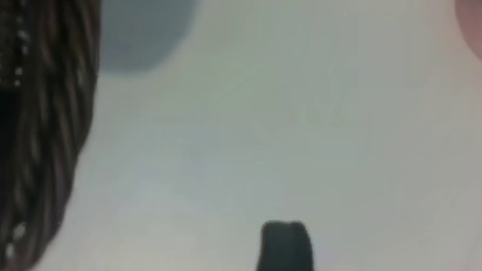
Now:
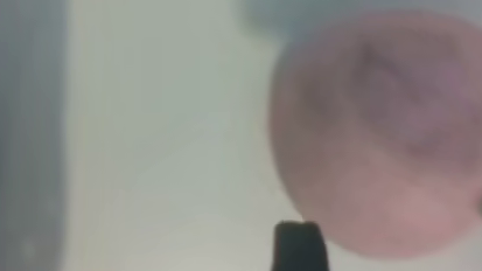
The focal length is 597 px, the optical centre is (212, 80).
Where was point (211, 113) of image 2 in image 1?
[391, 7]
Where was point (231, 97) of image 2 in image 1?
[408, 1]
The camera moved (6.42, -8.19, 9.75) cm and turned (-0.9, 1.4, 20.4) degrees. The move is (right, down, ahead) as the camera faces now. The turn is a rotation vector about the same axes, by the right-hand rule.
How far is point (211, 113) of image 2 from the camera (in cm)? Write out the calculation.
In image 1: (391, 7)
Lens distortion: small
Corrected for the turn = (391, 7) rotated by (0.9, -1.4, -20.4) degrees = (338, -57)
Disparity in y = -57 - 113 = -170 px
Pixels from centre = -57 - 80 = -137 px
Depth = (focal length · move down - pixels from centre · move ahead) / disparity = (597 · (-8.19) - (-137) · 9.75) / (-170) = (-4889.43 - (-1335.75)) / (-170) = -3553.68 / (-170) = 20.9 cm
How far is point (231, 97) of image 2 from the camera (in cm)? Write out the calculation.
In image 1: (408, 1)
Lens distortion: small
Corrected for the turn = (408, 1) rotated by (0.9, -1.4, -20.4) degrees = (352, -68)
Disparity in y = -68 - 97 = -165 px
Pixels from centre = -68 - 80 = -148 px
Depth = (focal length · move down - pixels from centre · move ahead) / disparity = (597 · (-8.19) - (-148) · 9.75) / (-165) = (-4889.43 - (-1443)) / (-165) = -3446.43 / (-165) = 20.9 cm
